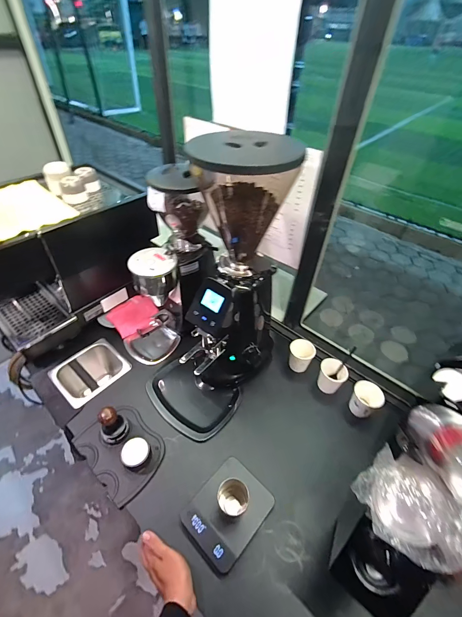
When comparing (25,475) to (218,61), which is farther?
(25,475)

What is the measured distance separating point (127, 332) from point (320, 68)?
0.826 metres

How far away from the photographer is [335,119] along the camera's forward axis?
0.548 metres

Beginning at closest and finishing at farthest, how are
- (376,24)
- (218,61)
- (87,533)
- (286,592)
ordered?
(376,24)
(286,592)
(218,61)
(87,533)

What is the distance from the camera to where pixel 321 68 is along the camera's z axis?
51.7 cm

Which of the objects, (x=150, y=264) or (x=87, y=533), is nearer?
(x=150, y=264)

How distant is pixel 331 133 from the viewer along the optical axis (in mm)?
568

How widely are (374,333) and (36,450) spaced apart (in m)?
1.761

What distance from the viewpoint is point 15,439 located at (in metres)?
1.601

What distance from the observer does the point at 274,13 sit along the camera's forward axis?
1.646 feet

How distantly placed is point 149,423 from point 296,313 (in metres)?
0.543

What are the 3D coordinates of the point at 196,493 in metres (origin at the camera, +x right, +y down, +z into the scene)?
(-0.074, 0.391, 0.627)

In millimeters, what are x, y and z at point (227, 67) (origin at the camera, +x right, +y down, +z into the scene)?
(-8, -528, 618)

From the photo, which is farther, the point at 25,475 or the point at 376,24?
the point at 25,475

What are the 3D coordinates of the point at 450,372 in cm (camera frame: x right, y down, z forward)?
(39.6, 11.6, 52.9)

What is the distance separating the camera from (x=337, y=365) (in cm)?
79.1

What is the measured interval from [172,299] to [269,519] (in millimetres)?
588

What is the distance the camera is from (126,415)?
746mm

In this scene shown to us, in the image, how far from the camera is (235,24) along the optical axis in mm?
559

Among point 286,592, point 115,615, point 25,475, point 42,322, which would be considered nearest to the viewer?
point 286,592

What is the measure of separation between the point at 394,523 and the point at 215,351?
1.531ft

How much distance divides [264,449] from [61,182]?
878 millimetres

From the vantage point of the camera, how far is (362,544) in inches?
19.98
